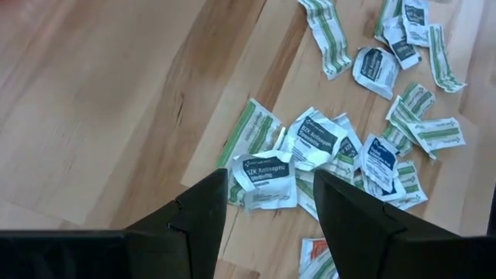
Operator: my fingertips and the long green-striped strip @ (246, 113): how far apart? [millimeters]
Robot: 102 mm in a straight line.
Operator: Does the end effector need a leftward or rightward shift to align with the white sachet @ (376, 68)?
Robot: Right for the white sachet @ (376, 68).
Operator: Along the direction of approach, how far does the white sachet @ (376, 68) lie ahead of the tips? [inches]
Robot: That'd be 7 in.
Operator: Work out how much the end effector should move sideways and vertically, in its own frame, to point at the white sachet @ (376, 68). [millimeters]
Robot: Move the gripper 118 mm right and 39 mm up.
